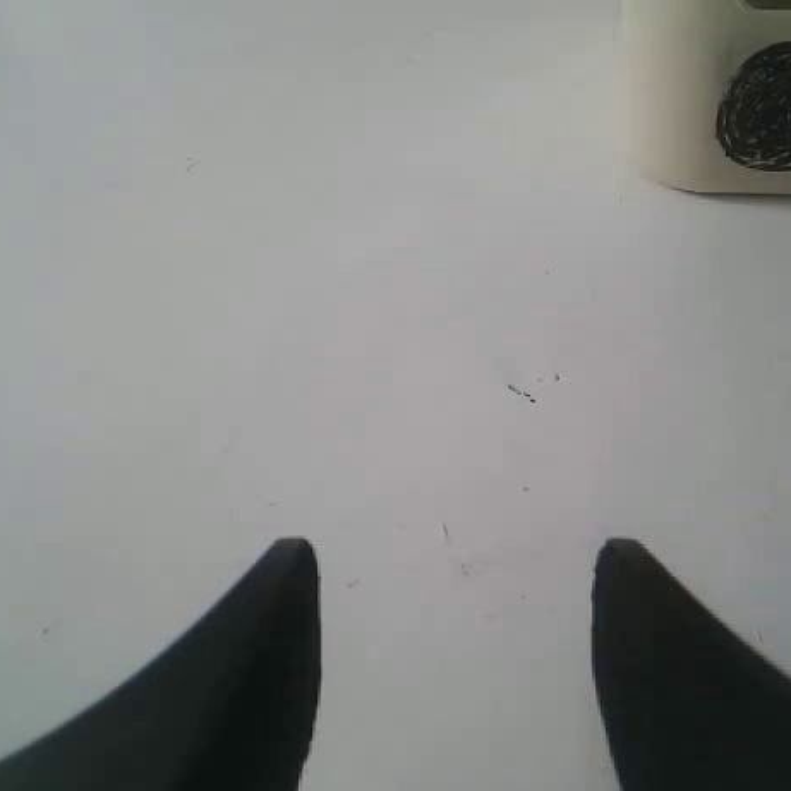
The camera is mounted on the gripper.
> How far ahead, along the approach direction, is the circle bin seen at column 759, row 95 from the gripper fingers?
0.285m
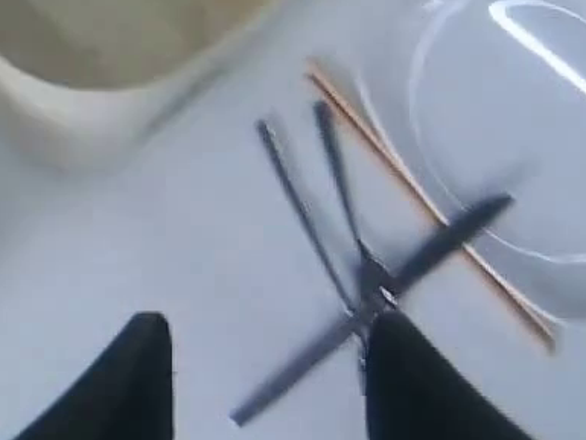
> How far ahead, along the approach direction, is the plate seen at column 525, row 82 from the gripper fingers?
0.405m
